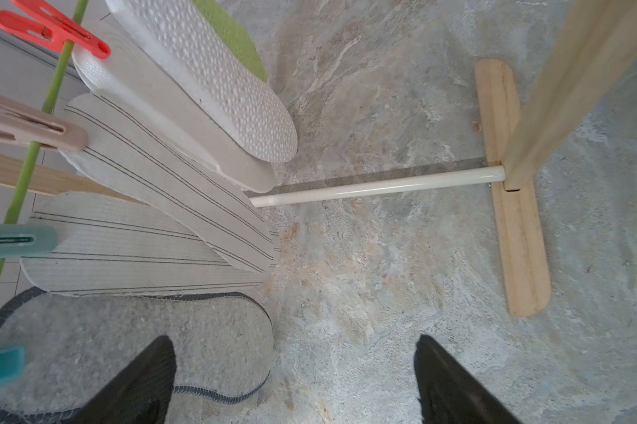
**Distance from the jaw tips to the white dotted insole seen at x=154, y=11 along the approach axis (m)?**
Still 0.154 metres.

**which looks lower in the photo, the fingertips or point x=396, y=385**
In the photo, point x=396, y=385 appears lower than the fingertips.

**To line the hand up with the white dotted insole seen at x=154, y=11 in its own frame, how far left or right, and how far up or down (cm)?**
You'd move 9.2 centimetres to the left and 10.1 centimetres up.

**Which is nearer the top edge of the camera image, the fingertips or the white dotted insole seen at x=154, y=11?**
The white dotted insole seen at x=154, y=11 is closer to the top edge than the fingertips.

